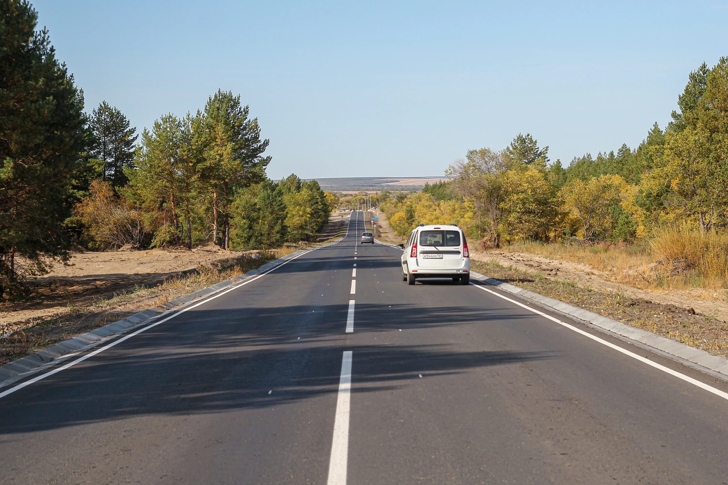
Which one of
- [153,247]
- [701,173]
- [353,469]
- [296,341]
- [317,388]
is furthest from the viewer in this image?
[153,247]

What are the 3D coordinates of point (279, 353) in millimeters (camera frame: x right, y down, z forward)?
(-1254, 1649, 8117)

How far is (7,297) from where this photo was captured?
19844mm

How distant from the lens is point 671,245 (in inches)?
709

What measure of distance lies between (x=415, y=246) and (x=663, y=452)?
13.6 metres

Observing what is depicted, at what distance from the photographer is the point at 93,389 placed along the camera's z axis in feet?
21.0

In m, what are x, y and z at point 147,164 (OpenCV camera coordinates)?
(-15.50, -5.57, 39.34)

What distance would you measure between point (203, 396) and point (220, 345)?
290cm

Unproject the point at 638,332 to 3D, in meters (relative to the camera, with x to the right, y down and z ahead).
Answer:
(4.72, 1.55, 9.45)

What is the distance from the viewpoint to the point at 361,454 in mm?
4348

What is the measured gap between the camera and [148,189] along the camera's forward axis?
40531 mm

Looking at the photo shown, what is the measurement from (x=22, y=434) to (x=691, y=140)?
3405 cm

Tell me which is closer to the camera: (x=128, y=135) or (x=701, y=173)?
(x=701, y=173)

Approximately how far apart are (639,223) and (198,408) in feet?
175

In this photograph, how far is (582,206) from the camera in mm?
59781

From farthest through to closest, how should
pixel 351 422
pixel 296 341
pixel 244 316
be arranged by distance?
1. pixel 244 316
2. pixel 296 341
3. pixel 351 422

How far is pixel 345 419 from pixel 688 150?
32247 millimetres

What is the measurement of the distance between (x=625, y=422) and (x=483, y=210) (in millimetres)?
46159

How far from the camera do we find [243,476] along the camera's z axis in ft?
13.0

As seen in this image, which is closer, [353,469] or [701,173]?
[353,469]

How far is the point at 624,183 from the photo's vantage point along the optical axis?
259 ft

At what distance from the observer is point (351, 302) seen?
13805 mm
